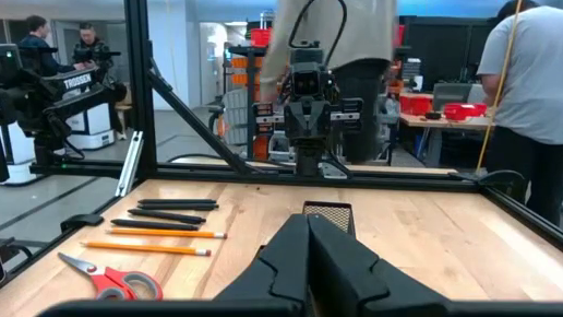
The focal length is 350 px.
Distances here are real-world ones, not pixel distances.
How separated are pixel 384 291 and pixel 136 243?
0.495 metres

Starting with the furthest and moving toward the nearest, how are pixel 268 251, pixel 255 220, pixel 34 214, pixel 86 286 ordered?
pixel 34 214
pixel 255 220
pixel 86 286
pixel 268 251

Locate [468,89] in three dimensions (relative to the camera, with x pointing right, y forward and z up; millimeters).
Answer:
(1327, 2547, 492)

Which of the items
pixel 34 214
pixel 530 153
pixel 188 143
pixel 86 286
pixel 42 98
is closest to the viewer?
pixel 86 286

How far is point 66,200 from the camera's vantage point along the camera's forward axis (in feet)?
8.374

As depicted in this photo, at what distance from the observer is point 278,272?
0.067 meters

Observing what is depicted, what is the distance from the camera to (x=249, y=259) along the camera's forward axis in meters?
0.462

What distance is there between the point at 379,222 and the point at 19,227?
2.372 m

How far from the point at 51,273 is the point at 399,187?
0.626 metres

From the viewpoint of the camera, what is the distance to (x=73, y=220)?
1.772 feet

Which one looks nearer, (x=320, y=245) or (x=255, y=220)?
(x=320, y=245)

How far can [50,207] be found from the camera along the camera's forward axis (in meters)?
2.432

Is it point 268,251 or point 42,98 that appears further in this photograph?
point 42,98

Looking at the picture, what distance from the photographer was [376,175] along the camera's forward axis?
2.564 ft

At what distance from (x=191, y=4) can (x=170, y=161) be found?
433.3cm

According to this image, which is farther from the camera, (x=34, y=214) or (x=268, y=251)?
(x=34, y=214)

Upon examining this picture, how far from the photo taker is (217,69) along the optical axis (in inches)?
186.81

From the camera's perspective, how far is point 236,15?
4598 millimetres

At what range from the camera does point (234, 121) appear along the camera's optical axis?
249.9cm

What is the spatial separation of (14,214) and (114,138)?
5.601 feet

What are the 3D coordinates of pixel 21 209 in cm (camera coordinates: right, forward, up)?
(-181.2, 237.4, -35.3)

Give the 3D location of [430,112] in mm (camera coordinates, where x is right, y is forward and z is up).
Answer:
(1007, 2425, 314)

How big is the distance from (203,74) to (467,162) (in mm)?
3414
